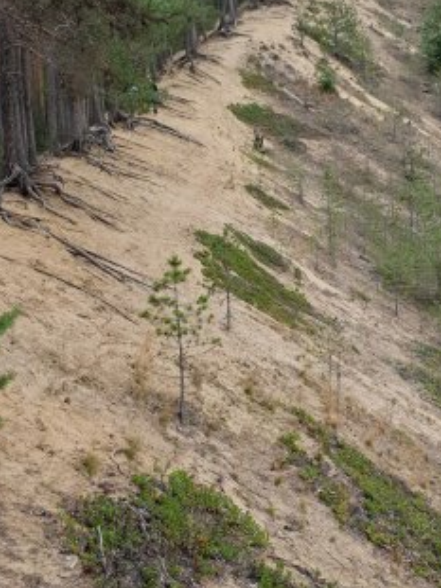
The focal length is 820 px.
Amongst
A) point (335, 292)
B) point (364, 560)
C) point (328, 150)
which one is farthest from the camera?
point (328, 150)

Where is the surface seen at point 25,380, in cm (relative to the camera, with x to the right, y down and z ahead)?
(-262, 116, 1103)

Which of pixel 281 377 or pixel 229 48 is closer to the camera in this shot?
pixel 281 377

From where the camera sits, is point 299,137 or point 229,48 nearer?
point 299,137

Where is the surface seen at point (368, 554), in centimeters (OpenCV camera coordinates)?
(204, 361, 1158)

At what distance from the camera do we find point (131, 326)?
1406cm

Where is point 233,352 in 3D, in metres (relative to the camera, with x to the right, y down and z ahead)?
(0.24, 1.09, 15.44)

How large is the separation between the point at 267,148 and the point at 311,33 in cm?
1658

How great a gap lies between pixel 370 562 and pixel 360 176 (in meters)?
24.0

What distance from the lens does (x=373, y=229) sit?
2882cm

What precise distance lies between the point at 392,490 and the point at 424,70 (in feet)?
125

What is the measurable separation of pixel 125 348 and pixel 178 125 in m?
17.6

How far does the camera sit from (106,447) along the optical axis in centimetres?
1049

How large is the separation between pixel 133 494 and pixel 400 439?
25.3 ft

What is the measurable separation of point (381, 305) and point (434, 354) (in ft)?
7.82

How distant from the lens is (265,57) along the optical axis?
41278mm

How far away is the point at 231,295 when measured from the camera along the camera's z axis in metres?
18.0

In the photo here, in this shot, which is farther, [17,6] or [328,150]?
[328,150]

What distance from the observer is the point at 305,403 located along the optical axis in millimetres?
15111

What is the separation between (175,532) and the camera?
9.51 meters

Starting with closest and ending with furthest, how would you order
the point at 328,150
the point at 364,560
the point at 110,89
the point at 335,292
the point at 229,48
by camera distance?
the point at 364,560 < the point at 110,89 < the point at 335,292 < the point at 328,150 < the point at 229,48

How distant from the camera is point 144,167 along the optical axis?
24093 millimetres

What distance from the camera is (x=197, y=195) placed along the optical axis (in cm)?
2368
